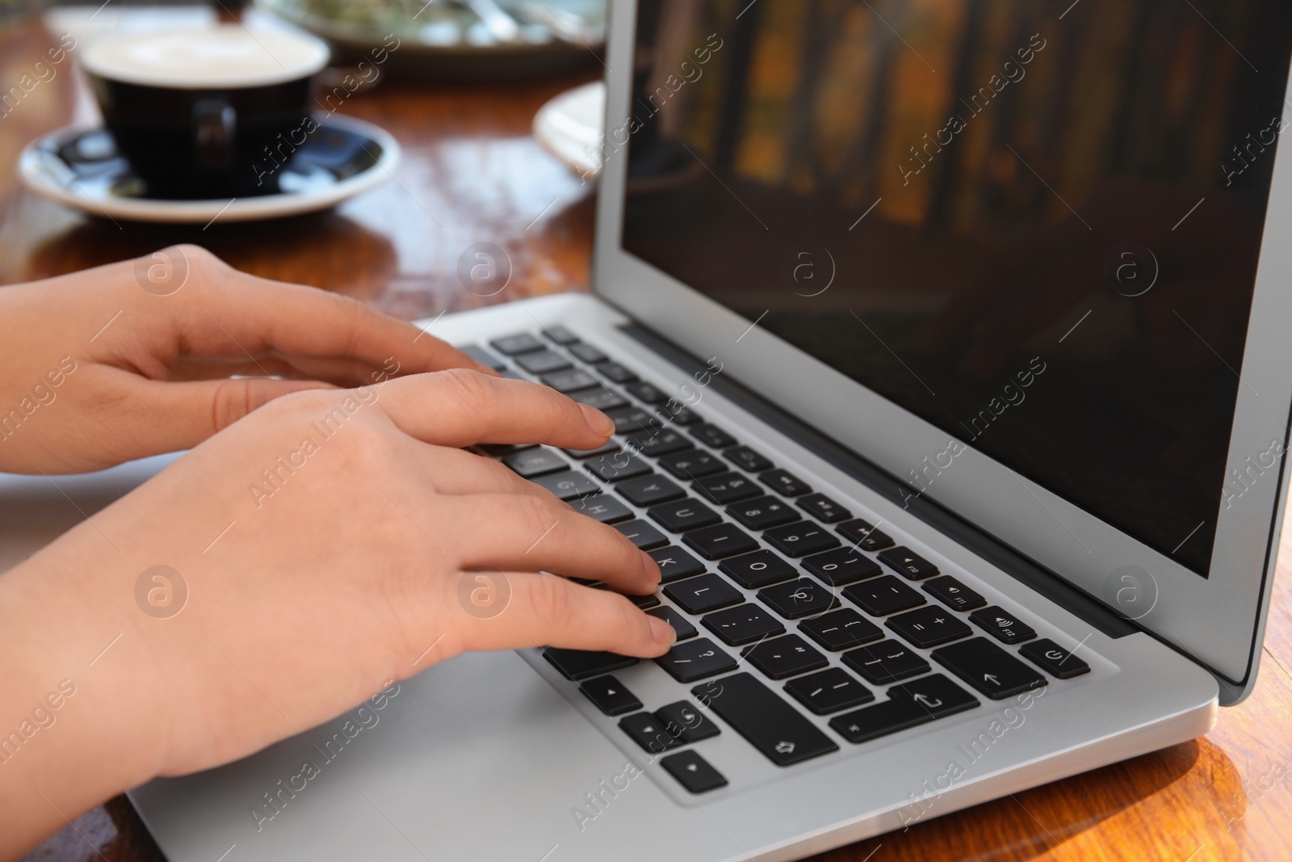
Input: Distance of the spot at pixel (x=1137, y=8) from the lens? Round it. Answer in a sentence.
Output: I'd say 44 centimetres.
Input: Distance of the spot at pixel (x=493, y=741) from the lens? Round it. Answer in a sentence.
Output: I'd say 41 centimetres.
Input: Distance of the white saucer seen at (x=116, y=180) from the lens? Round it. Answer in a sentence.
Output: I'd say 74 centimetres.
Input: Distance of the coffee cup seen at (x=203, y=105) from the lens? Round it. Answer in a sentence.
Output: I'd say 70 centimetres.
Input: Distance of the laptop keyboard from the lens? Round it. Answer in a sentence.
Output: I'd say 46 centimetres.
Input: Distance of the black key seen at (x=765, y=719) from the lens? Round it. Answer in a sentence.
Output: I'd say 41 centimetres.
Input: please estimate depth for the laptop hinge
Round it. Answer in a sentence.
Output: It's roughly 51 centimetres from the lens.
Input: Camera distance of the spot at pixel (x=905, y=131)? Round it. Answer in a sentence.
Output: It's about 51 centimetres away.
